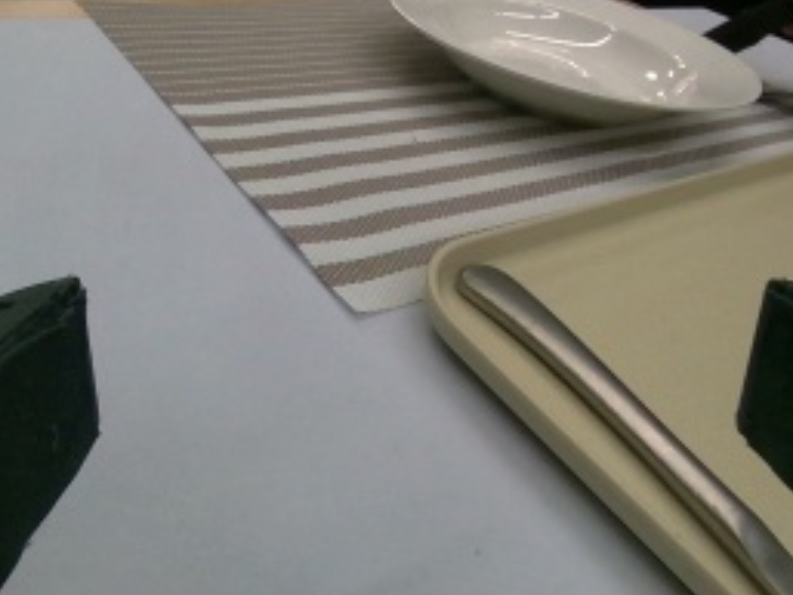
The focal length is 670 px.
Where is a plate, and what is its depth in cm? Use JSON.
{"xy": [578, 53], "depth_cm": 43.4}
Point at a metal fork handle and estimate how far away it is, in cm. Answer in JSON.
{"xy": [714, 513], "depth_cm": 15.7}
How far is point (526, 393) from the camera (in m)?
0.174
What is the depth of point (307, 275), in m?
0.218
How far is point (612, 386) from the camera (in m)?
0.186
